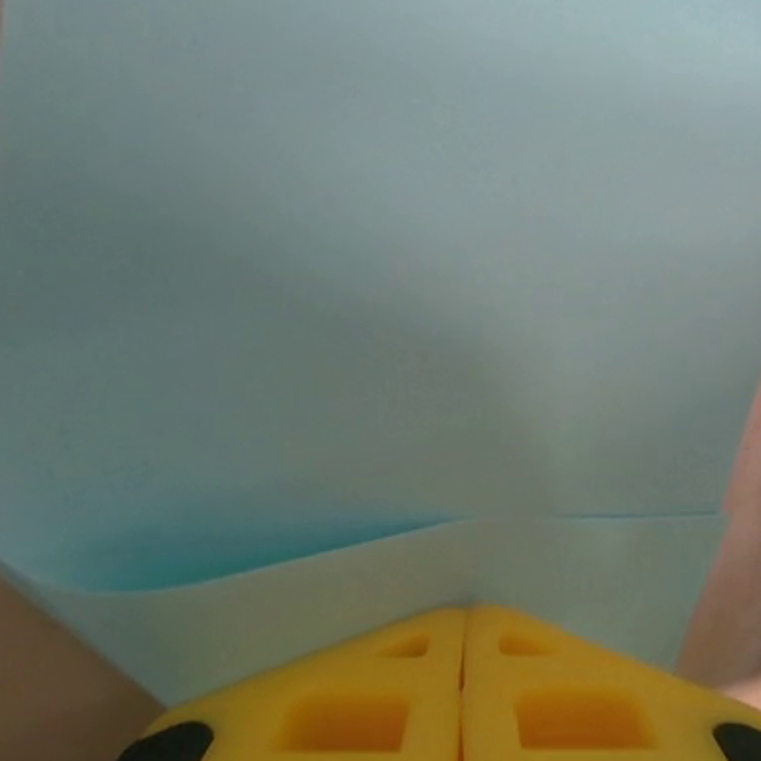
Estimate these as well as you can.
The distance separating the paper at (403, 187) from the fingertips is 5.5 centimetres.
